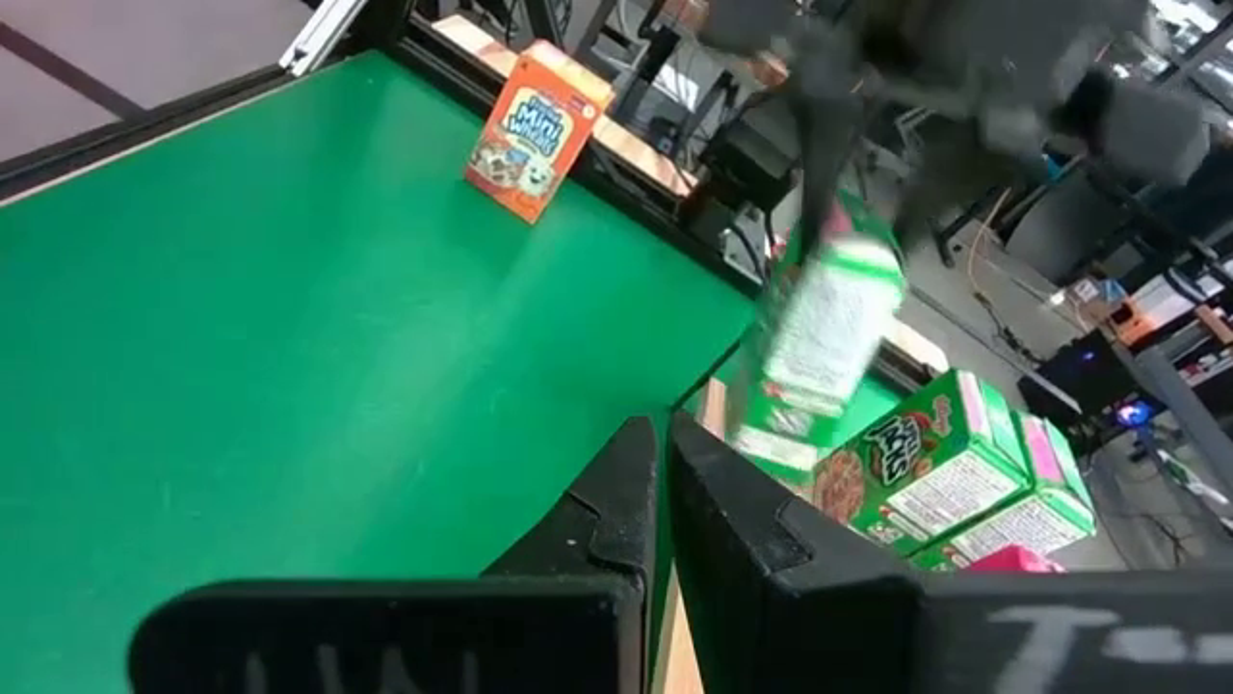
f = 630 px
longest side of the orange box ... 12.4 centimeters
true width of the orange box ... 7.2 centimeters
